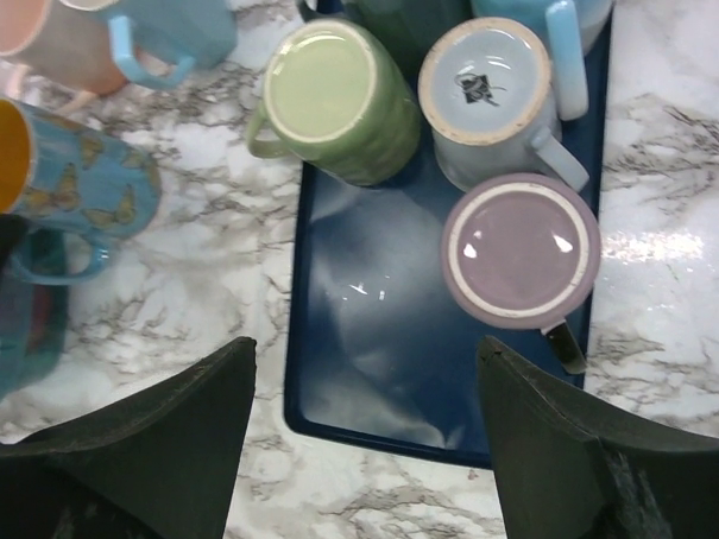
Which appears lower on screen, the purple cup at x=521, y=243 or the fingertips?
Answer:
In the photo, the fingertips appear lower than the purple cup at x=521, y=243.
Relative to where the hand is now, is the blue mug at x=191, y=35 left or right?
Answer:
I'm going with left.
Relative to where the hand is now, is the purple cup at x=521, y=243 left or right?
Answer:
I'm going with right.
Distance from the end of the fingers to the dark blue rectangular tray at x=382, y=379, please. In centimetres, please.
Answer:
Estimated at 20.6 centimetres.
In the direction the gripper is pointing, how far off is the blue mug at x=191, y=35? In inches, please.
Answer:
Estimated 11.2 inches.
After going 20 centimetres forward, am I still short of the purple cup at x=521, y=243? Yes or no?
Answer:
no
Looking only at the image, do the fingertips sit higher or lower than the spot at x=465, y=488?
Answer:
In the image, the fingertips appear higher than the spot at x=465, y=488.
